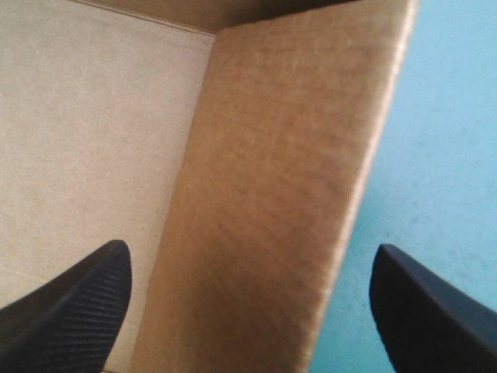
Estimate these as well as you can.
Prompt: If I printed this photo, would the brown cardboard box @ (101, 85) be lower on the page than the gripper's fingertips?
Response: No.

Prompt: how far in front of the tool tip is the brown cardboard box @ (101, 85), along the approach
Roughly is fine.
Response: The brown cardboard box @ (101, 85): 9 cm.

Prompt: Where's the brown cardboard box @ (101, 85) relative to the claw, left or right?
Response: left

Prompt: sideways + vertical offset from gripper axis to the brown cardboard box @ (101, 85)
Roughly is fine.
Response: It's 7 cm to the left and 4 cm up in the gripper's frame.

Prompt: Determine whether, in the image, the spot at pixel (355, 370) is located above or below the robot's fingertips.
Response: The spot at pixel (355, 370) appears below the robot's fingertips in the image.

